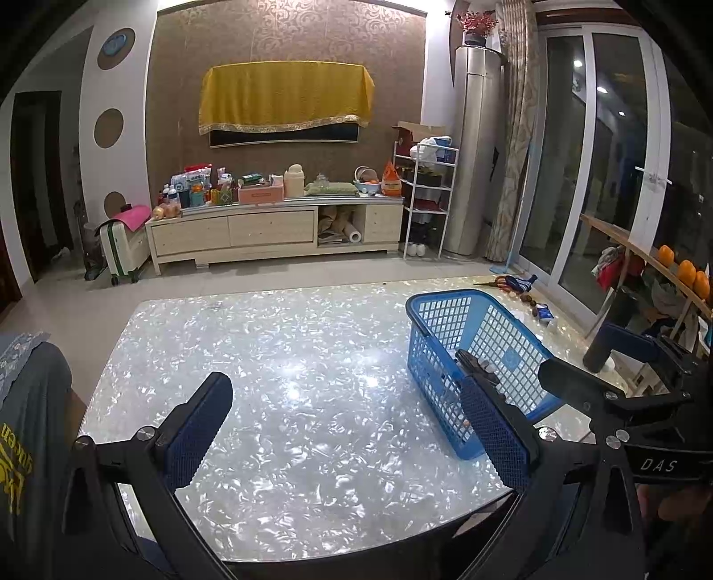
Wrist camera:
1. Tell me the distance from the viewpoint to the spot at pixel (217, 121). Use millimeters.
1423 mm
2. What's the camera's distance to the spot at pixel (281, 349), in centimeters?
51 cm
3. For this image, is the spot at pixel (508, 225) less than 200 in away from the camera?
Yes
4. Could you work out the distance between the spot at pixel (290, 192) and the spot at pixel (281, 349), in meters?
1.37 m
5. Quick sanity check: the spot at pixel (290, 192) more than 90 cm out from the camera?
Yes
